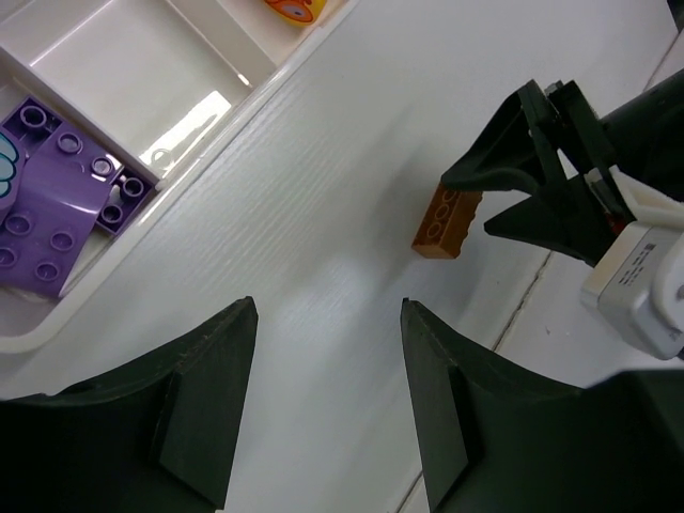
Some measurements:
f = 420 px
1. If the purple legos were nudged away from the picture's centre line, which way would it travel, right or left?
left
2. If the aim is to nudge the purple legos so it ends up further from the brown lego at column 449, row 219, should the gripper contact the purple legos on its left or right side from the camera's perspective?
right
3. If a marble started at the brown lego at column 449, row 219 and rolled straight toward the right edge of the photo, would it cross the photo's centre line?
no
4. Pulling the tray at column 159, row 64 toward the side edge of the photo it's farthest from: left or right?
right
